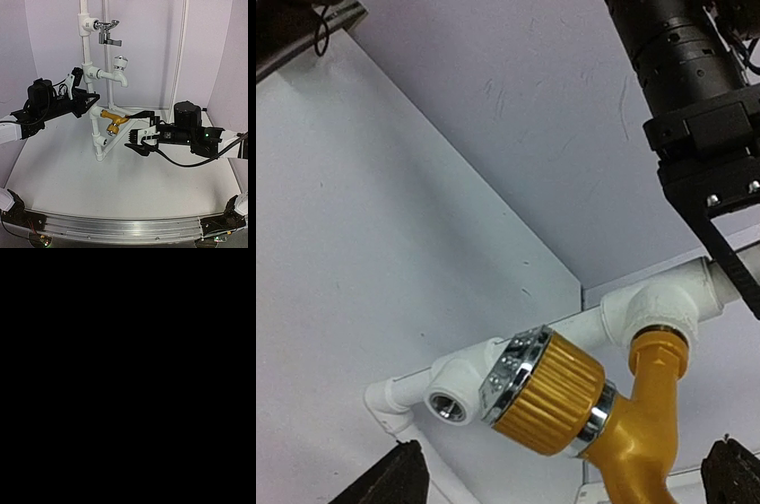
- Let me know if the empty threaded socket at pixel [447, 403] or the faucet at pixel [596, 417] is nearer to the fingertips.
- the faucet
